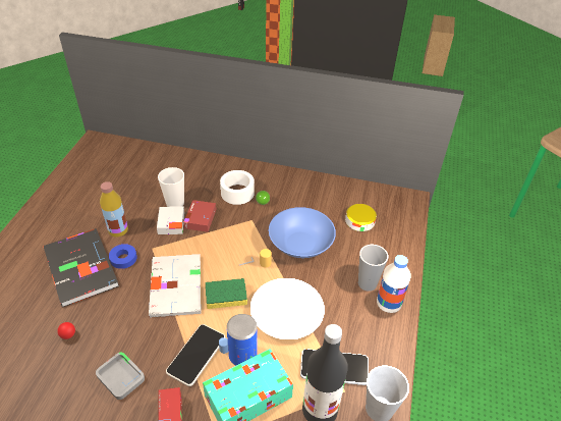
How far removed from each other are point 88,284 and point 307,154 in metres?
0.752

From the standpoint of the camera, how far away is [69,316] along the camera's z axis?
1.308 meters

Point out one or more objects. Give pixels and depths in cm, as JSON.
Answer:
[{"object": "book", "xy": [79, 267], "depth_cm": 139.4}, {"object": "box", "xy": [200, 215], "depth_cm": 152.8}, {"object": "tray", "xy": [120, 375], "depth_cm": 119.8}, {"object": "can", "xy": [241, 338], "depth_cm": 114.2}]

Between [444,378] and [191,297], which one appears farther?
[444,378]

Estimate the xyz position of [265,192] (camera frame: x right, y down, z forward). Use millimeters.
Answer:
(-45, -54, 1587)

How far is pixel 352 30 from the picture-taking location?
235.7cm

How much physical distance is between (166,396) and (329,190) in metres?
0.798

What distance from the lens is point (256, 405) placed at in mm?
1104

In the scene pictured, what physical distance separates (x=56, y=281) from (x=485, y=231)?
1981 mm

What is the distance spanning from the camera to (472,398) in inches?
78.63

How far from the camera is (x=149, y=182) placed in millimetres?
1662

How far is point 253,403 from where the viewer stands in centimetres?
110.1

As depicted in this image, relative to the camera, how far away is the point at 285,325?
1.304 metres

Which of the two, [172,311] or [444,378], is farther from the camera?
[444,378]

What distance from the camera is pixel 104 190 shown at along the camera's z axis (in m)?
1.392

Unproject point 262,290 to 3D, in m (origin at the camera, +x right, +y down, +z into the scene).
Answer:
(-0.046, 0.200, 1.364)

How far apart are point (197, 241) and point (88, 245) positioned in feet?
0.961

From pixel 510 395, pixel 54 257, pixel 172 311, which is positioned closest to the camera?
pixel 172 311
